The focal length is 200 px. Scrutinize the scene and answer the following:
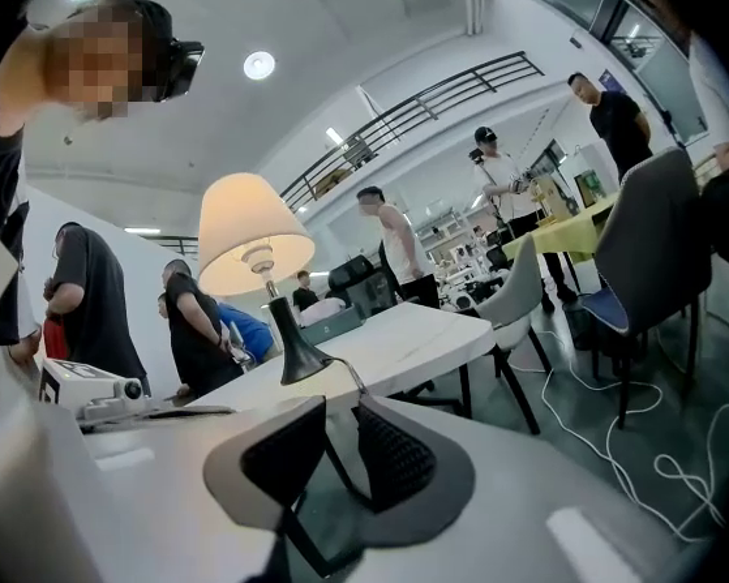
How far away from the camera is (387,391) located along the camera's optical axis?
15.0cm

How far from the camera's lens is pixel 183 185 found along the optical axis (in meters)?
3.451

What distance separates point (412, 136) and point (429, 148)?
326mm

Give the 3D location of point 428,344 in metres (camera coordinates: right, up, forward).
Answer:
(0.064, -0.052, 0.188)

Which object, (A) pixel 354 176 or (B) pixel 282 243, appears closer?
(B) pixel 282 243

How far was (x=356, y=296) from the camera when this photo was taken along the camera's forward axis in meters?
1.460

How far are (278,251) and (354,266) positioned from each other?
43.83 inches

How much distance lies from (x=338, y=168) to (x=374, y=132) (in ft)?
3.177

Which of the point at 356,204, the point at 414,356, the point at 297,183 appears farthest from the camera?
the point at 297,183

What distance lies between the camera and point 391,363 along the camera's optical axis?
0.182 m

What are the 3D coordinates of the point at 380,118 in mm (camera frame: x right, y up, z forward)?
(356, 3139, 2933)

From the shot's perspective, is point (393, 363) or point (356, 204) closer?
point (393, 363)

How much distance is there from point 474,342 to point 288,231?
0.831 feet

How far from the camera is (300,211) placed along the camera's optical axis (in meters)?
3.837

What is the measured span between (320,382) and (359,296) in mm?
1240

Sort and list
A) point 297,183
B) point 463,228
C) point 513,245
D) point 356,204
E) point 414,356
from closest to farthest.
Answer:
point 414,356 → point 513,245 → point 463,228 → point 356,204 → point 297,183

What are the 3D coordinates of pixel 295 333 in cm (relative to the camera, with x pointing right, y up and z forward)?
(-11.1, -6.7, 29.8)

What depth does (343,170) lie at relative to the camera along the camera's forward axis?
3.446 meters

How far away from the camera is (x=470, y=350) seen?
145 millimetres

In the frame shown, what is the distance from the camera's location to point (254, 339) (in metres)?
1.459

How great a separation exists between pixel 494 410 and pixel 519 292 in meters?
0.667

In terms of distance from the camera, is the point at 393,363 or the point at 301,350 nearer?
the point at 393,363

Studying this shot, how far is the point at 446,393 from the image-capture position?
4.037ft
